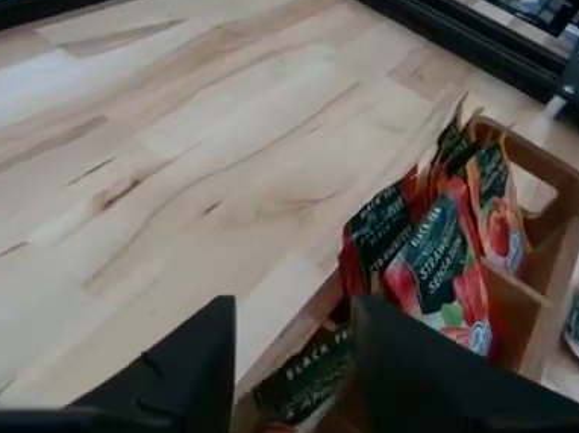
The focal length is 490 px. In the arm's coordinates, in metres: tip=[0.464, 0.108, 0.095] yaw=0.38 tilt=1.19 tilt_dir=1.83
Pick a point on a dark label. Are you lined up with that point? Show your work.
Dark label: at (299, 392)
Going straight down, the gripper lands at: (278, 352)
Error right in the image ≈ 0.005 m
Error up in the image ≈ -0.009 m
Image right, in the arm's axes = (cos(yaw), sin(yaw)) = (cos(0.38), sin(0.38)) = (0.929, 0.371)
Image up, in the arm's axes = (-sin(yaw), cos(yaw)) = (-0.371, 0.929)
Move = error right × image right + error up × image up = 0.005 × (0.929, 0.371) + (-0.009) × (-0.371, 0.929) = (0.008, -0.007) m
New position = tip + move = (0.464, 0.108) + (0.008, -0.007) = (0.472, 0.101) m
Distance to move = √(0.008² + (-0.007)²) = 0.011 m
Lined up (within 0.02 m)? 0.011 < 0.02, so yes
